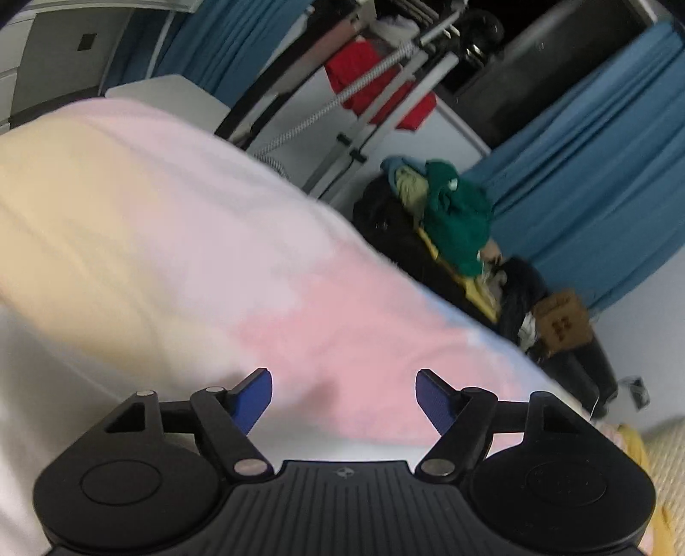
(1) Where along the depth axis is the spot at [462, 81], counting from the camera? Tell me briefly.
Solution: It's roughly 1.351 meters from the lens.
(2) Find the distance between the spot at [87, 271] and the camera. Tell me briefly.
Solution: The camera is 0.136 meters from the spot at [87, 271].
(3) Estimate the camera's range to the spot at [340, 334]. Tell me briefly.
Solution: I'd estimate 0.260 meters.
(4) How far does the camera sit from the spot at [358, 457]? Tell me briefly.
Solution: The depth is 0.209 meters.
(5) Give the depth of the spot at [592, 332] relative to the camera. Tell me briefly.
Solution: I'd estimate 1.560 meters.
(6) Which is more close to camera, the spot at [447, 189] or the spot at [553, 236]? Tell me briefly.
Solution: Looks like the spot at [447, 189].
